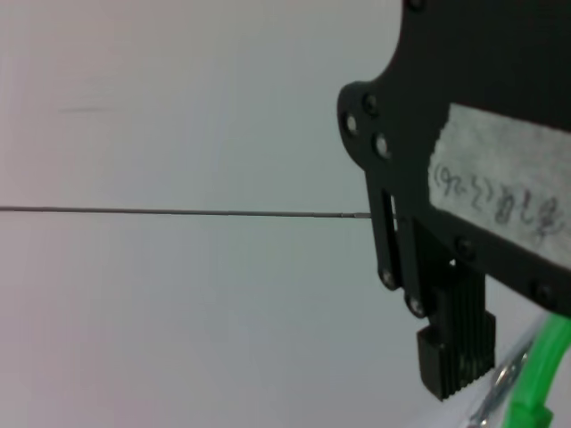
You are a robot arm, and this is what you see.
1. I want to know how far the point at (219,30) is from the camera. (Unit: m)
0.407 m
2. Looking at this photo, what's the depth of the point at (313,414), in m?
0.370 m
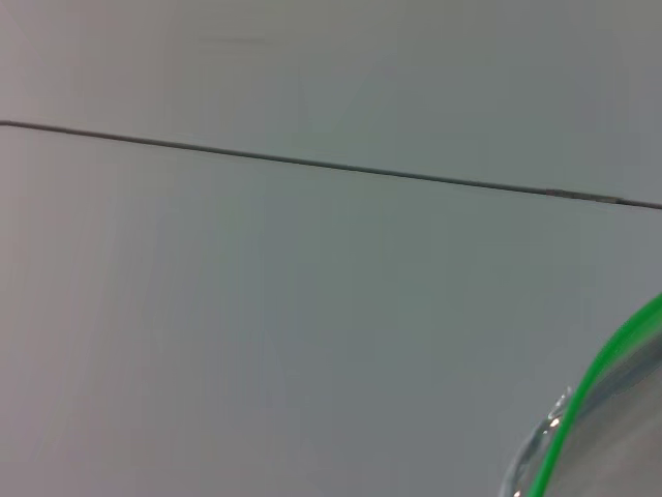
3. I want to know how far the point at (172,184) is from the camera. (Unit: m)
0.396 m
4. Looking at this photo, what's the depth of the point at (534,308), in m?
0.361 m
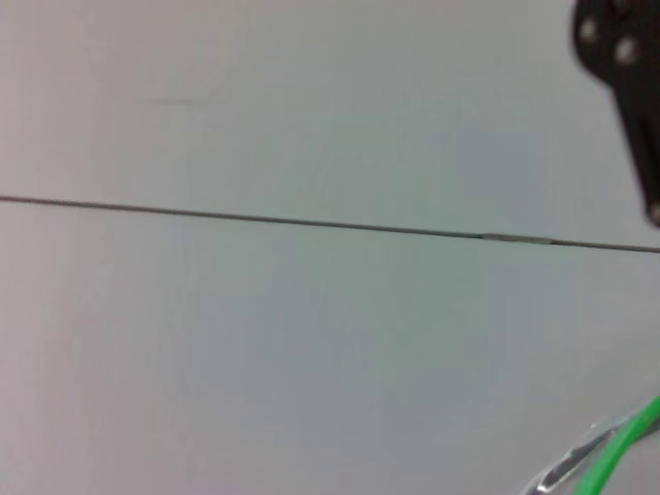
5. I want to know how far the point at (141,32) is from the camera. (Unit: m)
0.417 m
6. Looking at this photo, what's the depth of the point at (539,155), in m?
0.397 m
